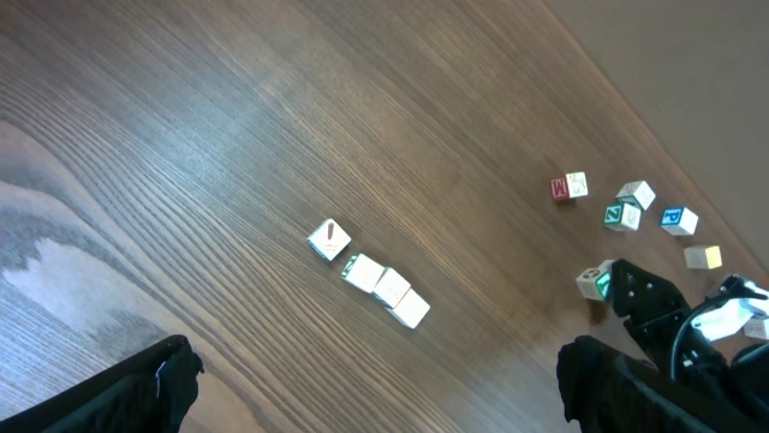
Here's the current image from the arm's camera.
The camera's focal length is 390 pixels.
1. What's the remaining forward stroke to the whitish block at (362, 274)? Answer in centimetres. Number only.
25.4
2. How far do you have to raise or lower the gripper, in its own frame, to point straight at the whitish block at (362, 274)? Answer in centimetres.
15.0 down
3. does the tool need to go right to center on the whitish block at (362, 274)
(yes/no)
No
